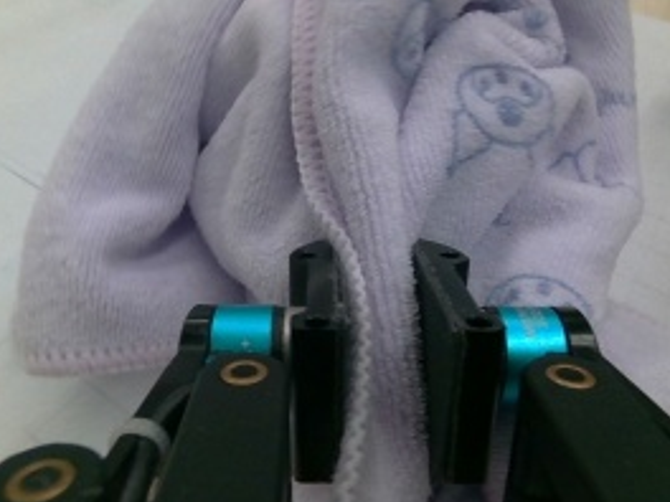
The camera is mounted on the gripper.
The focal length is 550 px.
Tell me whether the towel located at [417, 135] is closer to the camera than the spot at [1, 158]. yes
